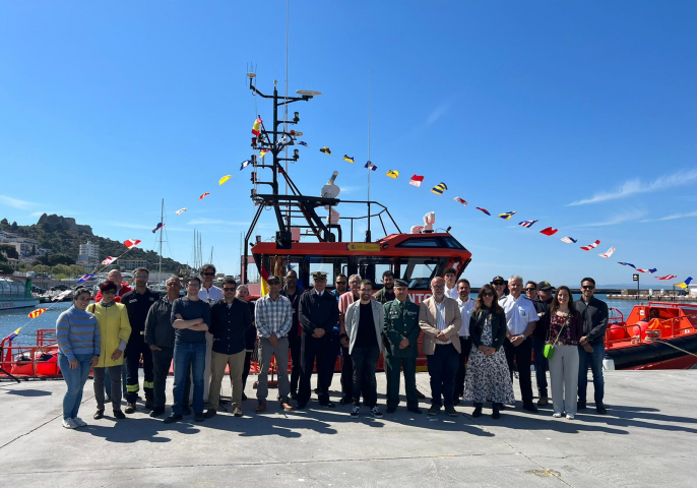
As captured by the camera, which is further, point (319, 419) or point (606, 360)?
point (606, 360)

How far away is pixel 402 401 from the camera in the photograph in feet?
22.8

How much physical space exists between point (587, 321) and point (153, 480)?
5.59 meters

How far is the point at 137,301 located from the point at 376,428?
3574mm

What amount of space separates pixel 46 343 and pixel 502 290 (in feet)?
103

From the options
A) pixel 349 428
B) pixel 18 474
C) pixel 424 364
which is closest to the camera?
pixel 18 474

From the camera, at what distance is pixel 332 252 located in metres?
9.55

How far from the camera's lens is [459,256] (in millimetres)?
9711

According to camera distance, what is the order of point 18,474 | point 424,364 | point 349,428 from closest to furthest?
point 18,474 → point 349,428 → point 424,364

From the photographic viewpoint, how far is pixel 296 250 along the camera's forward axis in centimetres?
952

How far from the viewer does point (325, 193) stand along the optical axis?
1209cm

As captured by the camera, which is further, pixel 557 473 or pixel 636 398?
pixel 636 398

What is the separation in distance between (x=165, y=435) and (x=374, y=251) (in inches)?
214

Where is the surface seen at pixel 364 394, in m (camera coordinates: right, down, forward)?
(0.21, 2.05, 6.35)

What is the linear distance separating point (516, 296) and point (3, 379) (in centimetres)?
896

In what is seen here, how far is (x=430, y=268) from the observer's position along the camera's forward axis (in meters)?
9.84

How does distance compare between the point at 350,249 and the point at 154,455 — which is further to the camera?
the point at 350,249

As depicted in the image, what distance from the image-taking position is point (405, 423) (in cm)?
569

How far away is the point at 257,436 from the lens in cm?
512

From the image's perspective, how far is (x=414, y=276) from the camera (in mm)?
9836

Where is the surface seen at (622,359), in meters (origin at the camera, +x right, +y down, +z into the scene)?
(6.76, 2.85, 11.56)

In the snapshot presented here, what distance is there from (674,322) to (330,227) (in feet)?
37.8

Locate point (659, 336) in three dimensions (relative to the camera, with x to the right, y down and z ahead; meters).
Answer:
(9.11, 2.69, 13.70)
